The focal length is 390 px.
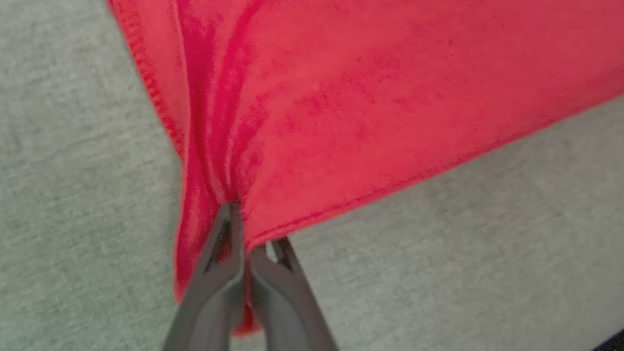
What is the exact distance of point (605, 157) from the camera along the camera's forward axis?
154 mm

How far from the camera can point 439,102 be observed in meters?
0.124

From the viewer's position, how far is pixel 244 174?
10.1 centimetres

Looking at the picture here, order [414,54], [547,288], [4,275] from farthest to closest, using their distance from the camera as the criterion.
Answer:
[547,288] → [414,54] → [4,275]

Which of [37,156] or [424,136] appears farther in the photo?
[424,136]

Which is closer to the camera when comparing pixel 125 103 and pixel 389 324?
pixel 125 103

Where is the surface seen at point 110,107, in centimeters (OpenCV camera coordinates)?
(-5.1, -1.7, 9.1)

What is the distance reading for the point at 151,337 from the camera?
0.310 ft

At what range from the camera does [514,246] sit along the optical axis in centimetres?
14.1

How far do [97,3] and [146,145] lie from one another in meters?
0.041

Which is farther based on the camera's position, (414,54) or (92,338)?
(414,54)

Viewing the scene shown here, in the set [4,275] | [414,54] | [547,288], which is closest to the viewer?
[4,275]

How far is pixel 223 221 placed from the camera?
90 mm

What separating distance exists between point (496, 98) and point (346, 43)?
5.2 centimetres

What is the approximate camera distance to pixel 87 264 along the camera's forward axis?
0.288 ft

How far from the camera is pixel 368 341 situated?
4.85 inches

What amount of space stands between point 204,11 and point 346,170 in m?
0.059

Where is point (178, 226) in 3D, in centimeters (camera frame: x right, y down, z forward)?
(-3.4, 1.4, 9.7)

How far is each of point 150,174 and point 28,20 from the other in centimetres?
5.2

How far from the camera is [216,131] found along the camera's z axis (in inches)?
3.87

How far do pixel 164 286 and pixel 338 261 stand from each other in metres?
0.051

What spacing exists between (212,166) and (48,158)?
4.1cm

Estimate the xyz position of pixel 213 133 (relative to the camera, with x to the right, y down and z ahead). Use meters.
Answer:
(-0.026, -0.011, 0.098)
